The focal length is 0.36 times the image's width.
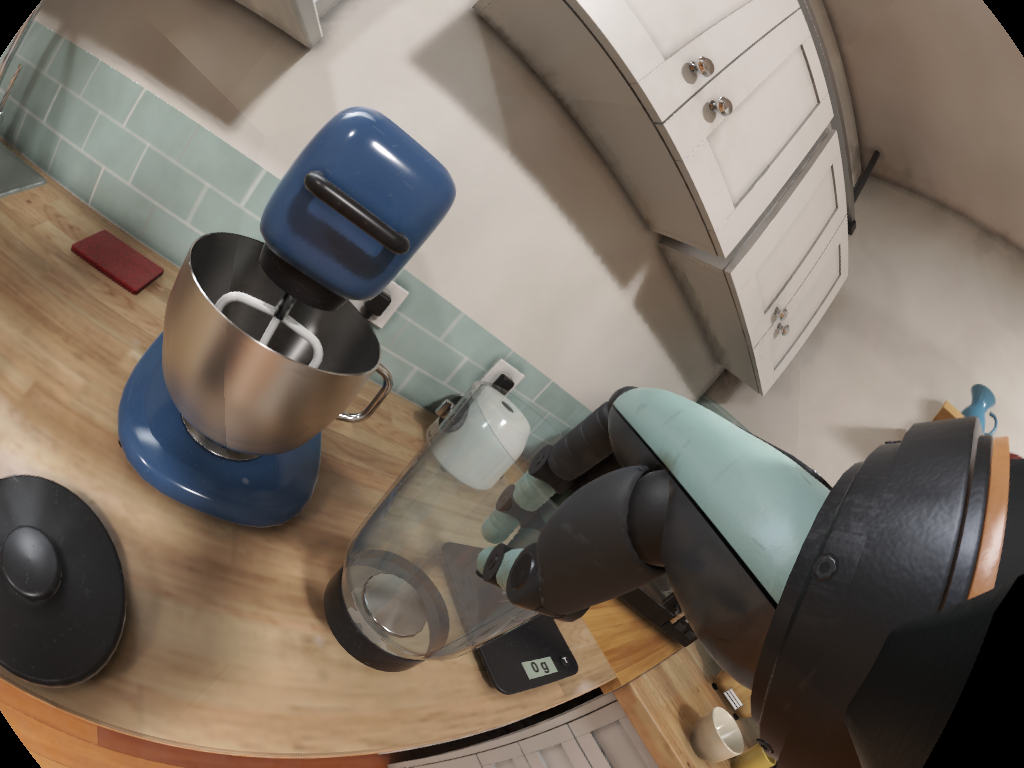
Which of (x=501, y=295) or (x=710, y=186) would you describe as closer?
(x=710, y=186)

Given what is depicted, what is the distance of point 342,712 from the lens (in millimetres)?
183

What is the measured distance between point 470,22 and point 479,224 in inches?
14.80

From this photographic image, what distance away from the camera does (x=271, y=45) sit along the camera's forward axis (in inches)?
11.45

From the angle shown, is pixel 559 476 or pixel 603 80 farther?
pixel 603 80

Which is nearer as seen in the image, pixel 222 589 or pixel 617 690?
pixel 222 589

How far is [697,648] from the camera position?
715mm

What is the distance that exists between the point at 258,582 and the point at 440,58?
28.24 inches

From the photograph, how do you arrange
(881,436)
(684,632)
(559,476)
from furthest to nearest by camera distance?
(881,436), (684,632), (559,476)

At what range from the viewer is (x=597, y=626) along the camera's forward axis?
0.54 m

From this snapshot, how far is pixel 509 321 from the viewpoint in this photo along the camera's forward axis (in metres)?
0.74

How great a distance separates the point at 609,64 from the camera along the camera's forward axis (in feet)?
1.13

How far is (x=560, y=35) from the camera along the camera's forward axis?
340mm

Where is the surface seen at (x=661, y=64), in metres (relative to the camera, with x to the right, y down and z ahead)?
(0.205, -0.437, 0.336)

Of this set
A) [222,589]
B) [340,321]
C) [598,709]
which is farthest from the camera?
[598,709]

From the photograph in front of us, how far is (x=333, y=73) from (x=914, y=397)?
65.06 inches

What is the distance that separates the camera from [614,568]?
71 millimetres

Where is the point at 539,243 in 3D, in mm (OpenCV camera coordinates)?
(53, -272, 672)

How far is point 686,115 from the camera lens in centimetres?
39.3

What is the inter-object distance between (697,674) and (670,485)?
93.9 centimetres

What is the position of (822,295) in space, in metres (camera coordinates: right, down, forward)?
(1.007, -0.287, 0.862)

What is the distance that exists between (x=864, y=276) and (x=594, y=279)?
118.2 cm

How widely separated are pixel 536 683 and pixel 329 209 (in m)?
0.50
